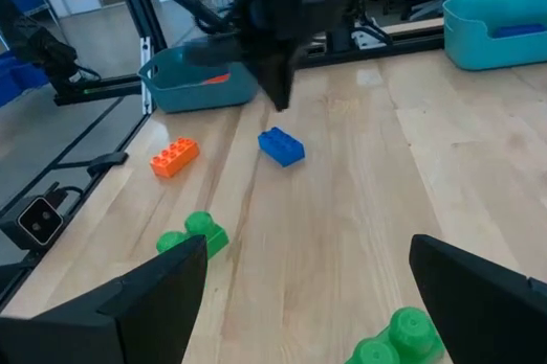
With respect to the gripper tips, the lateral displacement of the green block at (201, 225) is 7.9cm to the left.
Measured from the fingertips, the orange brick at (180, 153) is 36.8cm away.
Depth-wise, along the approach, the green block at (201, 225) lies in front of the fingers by 18.2cm.
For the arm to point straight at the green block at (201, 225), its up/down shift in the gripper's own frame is 8.2cm down.
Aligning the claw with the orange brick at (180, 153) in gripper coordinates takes 13.7cm to the left and 5.4cm down.
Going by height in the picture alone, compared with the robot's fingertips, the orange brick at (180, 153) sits higher.
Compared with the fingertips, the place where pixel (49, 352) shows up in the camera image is lower.
